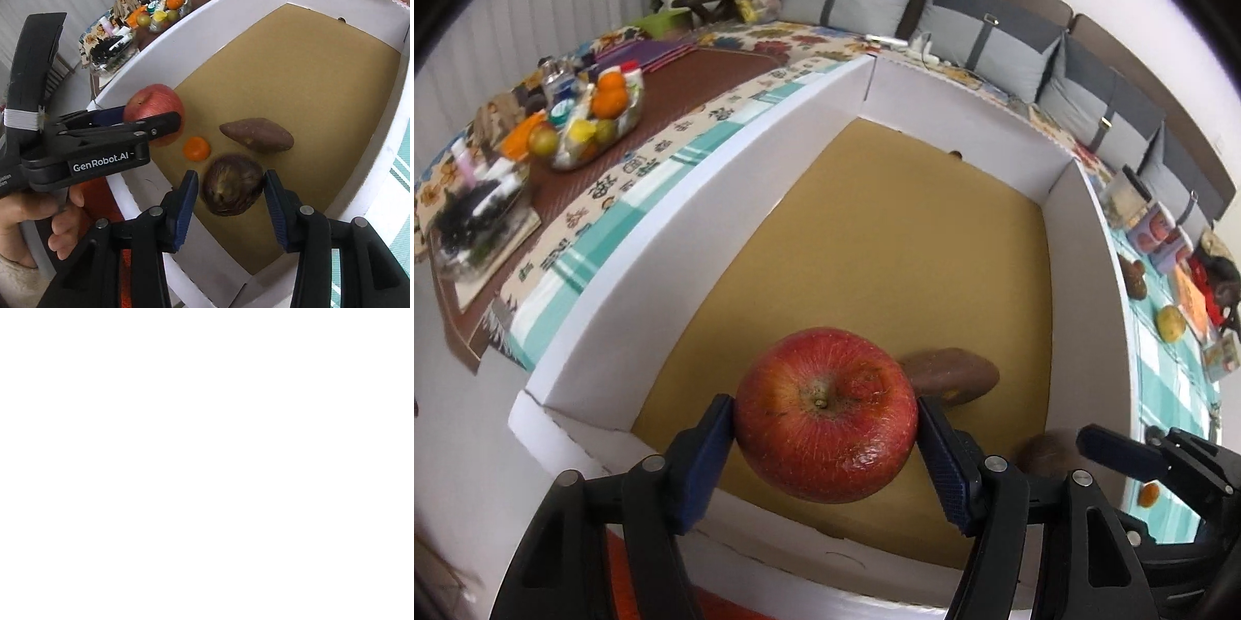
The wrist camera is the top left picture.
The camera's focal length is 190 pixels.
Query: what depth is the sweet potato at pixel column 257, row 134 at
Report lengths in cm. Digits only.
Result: 20.7
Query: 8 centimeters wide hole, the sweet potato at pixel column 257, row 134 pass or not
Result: Yes
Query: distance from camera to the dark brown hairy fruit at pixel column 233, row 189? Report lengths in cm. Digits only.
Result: 11.1
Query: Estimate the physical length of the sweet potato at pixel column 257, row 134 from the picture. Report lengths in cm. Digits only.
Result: 7.6
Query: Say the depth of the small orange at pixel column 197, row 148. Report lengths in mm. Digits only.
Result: 231
